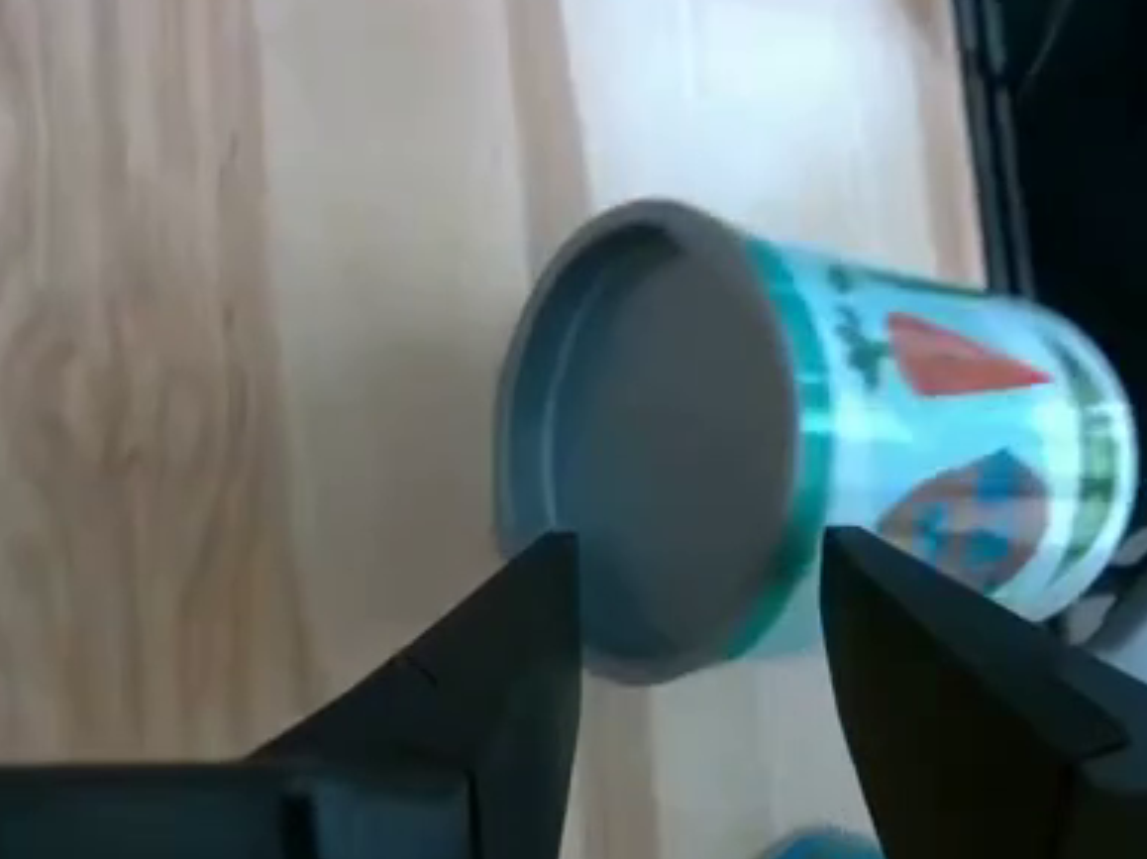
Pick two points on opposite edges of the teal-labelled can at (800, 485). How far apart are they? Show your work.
Physical size ≈ 9.2 cm
Opposite edges: (497, 398), (1100, 571)
Size in the image = √((1100 - 497)² + (571 - 398)²) = 627 px
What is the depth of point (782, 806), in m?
0.181
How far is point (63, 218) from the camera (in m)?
0.117
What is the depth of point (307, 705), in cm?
12.9
